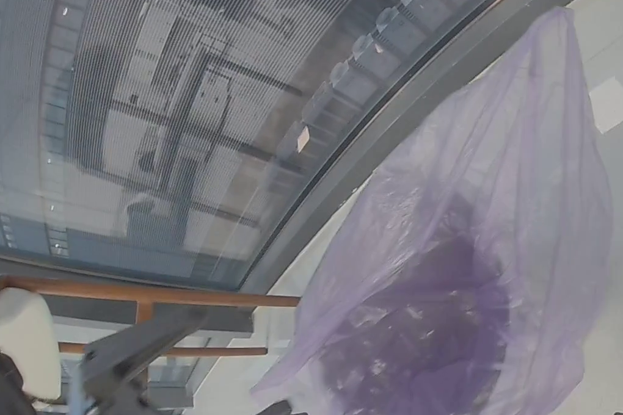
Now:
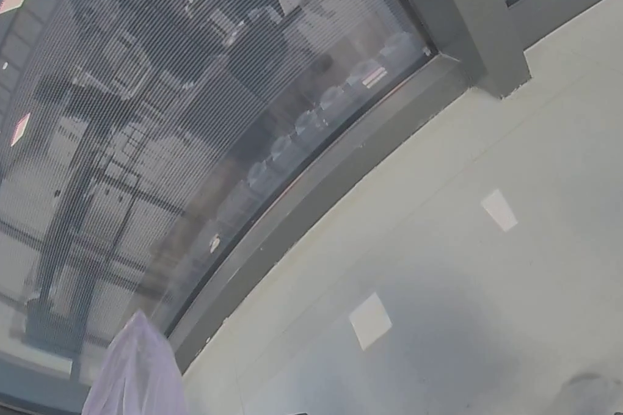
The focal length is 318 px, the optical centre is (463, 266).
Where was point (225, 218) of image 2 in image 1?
[378, 75]
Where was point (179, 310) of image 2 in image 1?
[320, 169]
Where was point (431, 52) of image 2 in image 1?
out of view
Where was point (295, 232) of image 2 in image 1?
[453, 85]
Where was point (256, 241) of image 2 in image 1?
[413, 94]
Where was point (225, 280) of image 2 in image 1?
[378, 131]
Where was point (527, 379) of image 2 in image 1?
out of view
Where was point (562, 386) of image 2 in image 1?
out of view
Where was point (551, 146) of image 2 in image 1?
out of view
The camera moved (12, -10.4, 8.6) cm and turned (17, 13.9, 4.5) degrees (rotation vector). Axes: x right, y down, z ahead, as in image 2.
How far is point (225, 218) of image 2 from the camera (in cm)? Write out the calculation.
In image 1: (378, 75)
Lens distortion: too large to triangulate
Estimated depth ≈ 54.5 cm
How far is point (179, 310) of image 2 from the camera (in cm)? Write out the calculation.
In image 1: (320, 169)
Lens distortion: too large to triangulate
Estimated depth ≈ 58.8 cm
